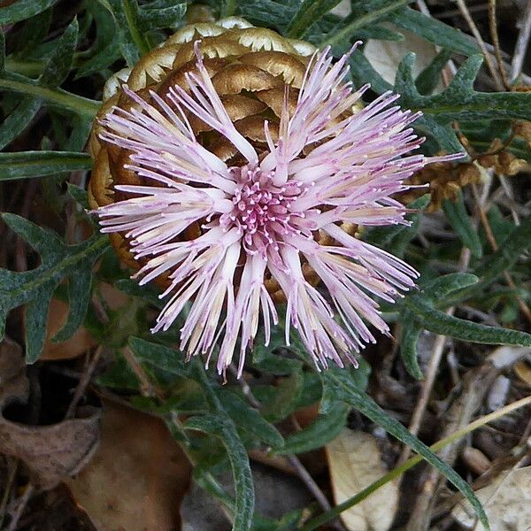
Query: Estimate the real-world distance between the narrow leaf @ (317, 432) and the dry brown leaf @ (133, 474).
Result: around 1.3 inches
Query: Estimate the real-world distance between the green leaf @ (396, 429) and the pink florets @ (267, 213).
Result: around 1.6 inches
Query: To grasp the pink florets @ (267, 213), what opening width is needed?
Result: around 1.6 inches
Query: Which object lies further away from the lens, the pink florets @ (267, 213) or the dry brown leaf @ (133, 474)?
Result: the dry brown leaf
